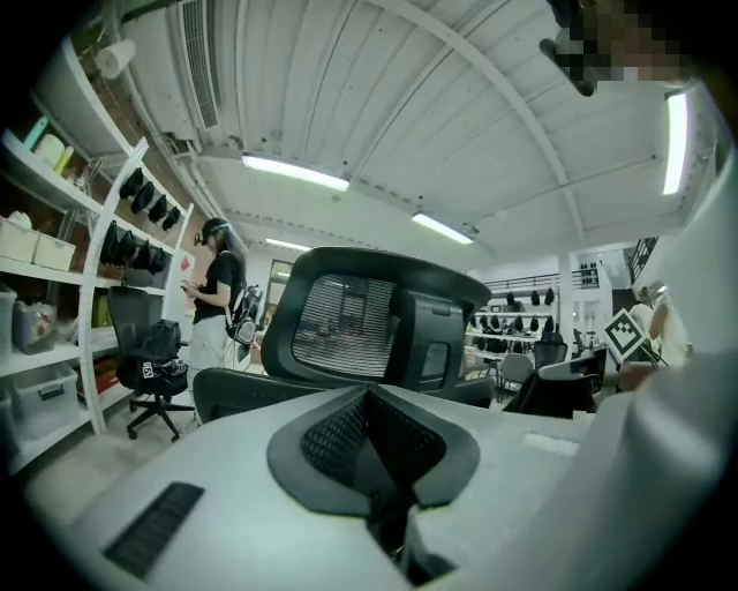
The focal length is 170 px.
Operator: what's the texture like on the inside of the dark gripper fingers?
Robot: they have a bumpy, grid-like texture.
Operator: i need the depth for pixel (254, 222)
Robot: 3.44 m.
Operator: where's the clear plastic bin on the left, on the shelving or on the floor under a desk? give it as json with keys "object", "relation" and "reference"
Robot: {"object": "clear plastic bin", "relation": "on", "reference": "white shelving"}
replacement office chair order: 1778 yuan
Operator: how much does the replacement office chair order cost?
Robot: 1778 yuan
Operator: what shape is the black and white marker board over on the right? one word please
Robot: square
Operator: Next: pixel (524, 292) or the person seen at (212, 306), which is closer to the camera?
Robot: The person seen at (212, 306).
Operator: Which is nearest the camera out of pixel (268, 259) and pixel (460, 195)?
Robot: Pixel (460, 195).
